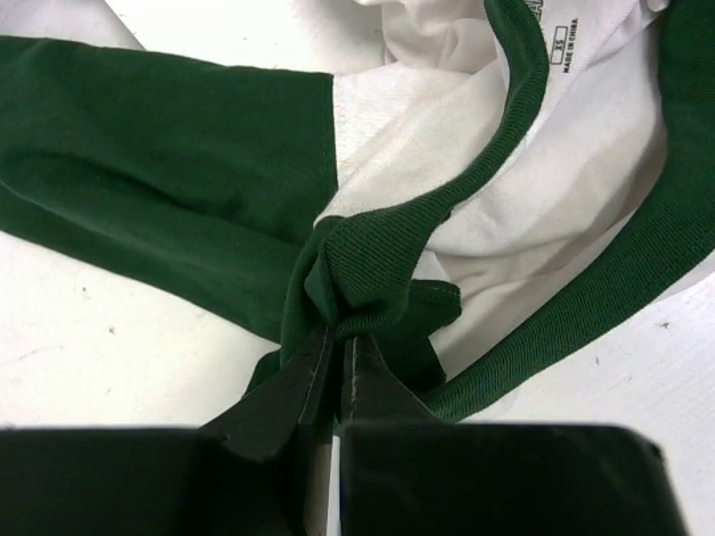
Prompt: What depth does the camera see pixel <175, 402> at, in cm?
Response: Looks like 24.6 cm.

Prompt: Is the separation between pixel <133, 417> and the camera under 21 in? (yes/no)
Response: Yes

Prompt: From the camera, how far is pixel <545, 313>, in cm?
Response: Its depth is about 15.8 cm.

